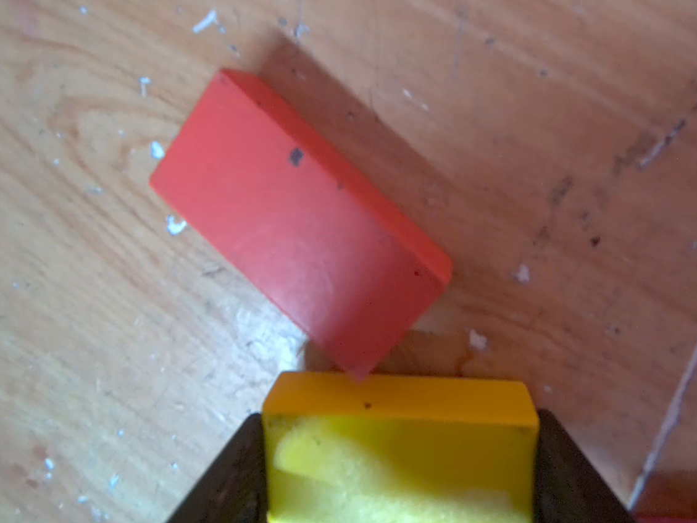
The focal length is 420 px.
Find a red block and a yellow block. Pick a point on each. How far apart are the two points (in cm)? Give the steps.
Red block: at (251, 175), depth ≈ 8.8 cm
Yellow block: at (391, 456), depth ≈ 8.3 cm
Gap in the image plane ≈ 6.1 cm
Depth gap = 8.8 − 8.3 = 0.5 cm
Straight-line distance = √(gap in the image plane² + depth gap²) = √(6.1² + 0.5²) = 6.1 cm
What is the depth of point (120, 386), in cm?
12.3
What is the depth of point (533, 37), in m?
0.089
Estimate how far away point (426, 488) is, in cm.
8.4
